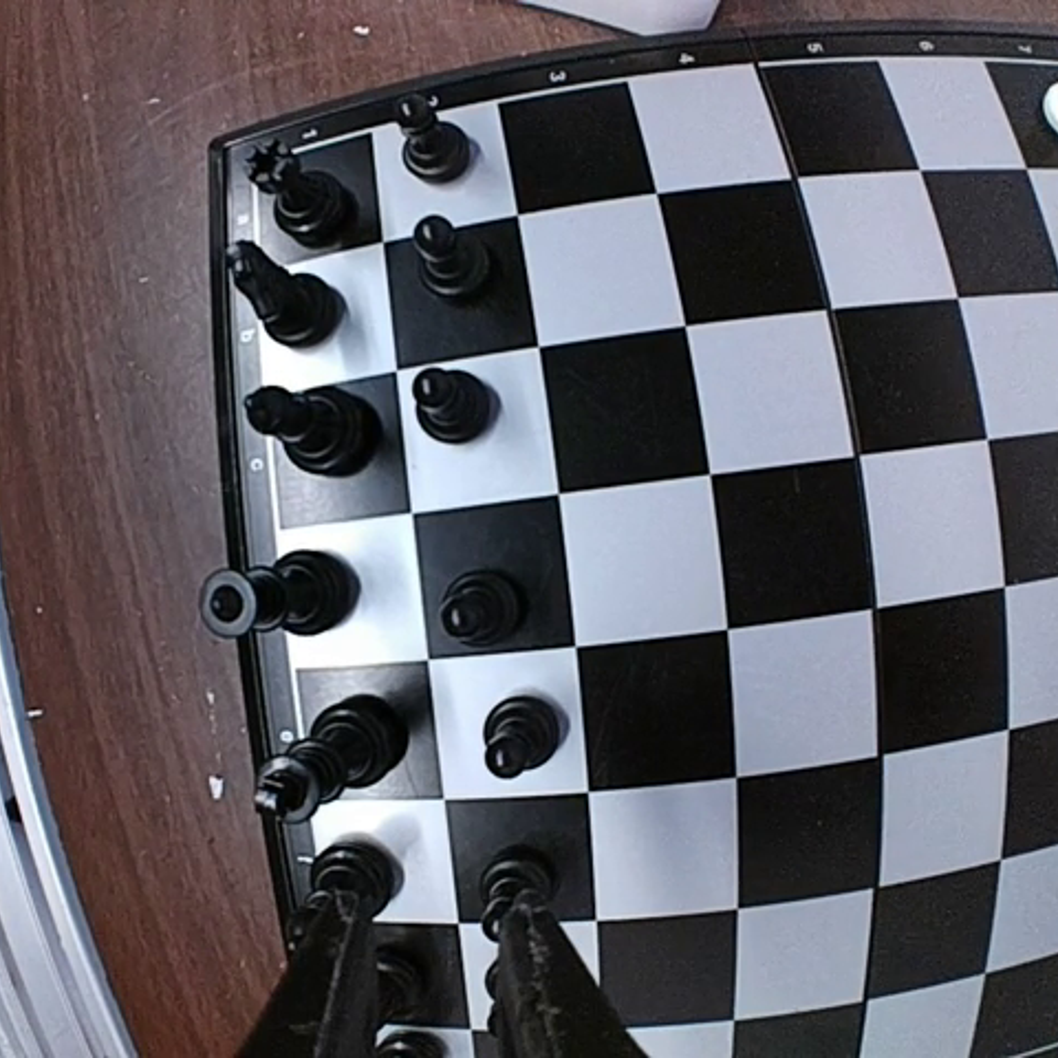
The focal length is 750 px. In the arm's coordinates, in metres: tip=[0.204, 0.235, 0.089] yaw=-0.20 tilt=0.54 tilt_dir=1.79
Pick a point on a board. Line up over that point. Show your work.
Board: at (792, 336)
Spot straight below the gripper: (505, 797)
Offset right in the picture ≈ 0.064 m
Offset up in the picture ≈ 0.096 m
Picture right, in the arm's axes = (cos(yaw), sin(yaw)) = (cos(-0.20), sin(-0.20)) = (0.980, -0.199)
Picture up, in the arm's axes = (-sin(yaw), cos(yaw)) = (0.199, 0.980)
Move = offset right * picture right + offset up * picture up = 0.064 * (0.980, -0.199) + 0.096 * (0.199, 0.980) = (0.082, 0.081) m
Target = tip + move = (0.204, 0.235) + (0.082, 0.081) = (0.286, 0.316) m
Distance to move = sqrt(0.082^2 + 0.081^2) = 0.115 m
Lined up already (within 0.02 m)? 0.115 >= 0.02, so no
